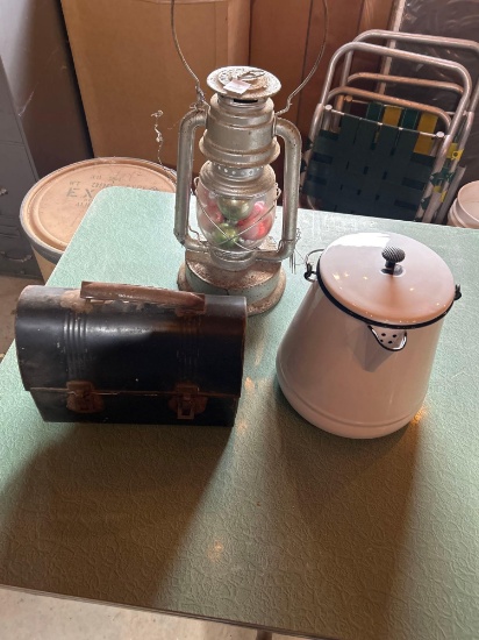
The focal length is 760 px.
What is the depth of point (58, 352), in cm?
86.2
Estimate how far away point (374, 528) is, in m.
0.872
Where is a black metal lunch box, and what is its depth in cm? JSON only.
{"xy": [131, 353], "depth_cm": 87.0}
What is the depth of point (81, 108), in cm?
194.0
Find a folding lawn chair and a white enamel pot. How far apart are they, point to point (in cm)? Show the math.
Folding lawn chair: pixel (380, 142), depth ≈ 165.8 cm
White enamel pot: pixel (365, 335), depth ≈ 84.2 cm
Difference in the image plane ≈ 43.9 cm
Depth difference = 165.8 - 84.2 = 81.6 cm
Total distance = √(difference in the image plane² + depth difference²) = √(43.9² + 81.6²) = 92.7 cm
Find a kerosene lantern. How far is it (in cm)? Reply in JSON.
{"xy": [237, 190], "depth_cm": 96.0}
